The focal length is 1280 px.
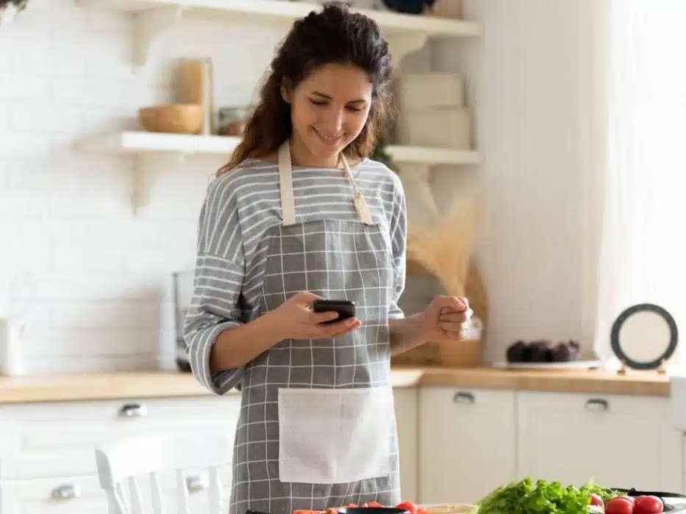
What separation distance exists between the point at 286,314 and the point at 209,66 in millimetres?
2327

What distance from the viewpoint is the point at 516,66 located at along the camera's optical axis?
4498mm

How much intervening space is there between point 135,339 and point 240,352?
7.00ft

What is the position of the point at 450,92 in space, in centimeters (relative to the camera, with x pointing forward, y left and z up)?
(457, -38, 59)

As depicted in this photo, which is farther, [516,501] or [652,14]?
[652,14]

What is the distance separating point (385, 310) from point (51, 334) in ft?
6.67

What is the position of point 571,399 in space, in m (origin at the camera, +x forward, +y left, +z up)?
(3.62, -0.65, -0.40)

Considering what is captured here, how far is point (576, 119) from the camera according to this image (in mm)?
4290

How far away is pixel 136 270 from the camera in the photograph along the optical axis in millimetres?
4163

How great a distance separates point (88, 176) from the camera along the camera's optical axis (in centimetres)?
409

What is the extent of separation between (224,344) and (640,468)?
1765mm

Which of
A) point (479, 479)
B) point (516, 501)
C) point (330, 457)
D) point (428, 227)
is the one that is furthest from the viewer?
point (428, 227)

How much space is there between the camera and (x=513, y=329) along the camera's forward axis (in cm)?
445

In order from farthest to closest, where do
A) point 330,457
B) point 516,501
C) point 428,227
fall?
point 428,227, point 330,457, point 516,501

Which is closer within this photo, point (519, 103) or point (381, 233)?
point (381, 233)

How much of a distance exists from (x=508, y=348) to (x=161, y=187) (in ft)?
4.08

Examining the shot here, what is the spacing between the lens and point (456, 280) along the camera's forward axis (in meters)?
4.29

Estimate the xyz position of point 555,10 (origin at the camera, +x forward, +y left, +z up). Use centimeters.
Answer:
(438, -73, 84)

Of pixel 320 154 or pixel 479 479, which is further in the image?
pixel 479 479

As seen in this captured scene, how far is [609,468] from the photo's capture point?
11.6 ft

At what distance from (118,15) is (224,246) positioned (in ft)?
7.29

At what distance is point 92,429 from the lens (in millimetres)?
3420

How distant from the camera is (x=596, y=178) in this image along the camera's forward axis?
4.17m
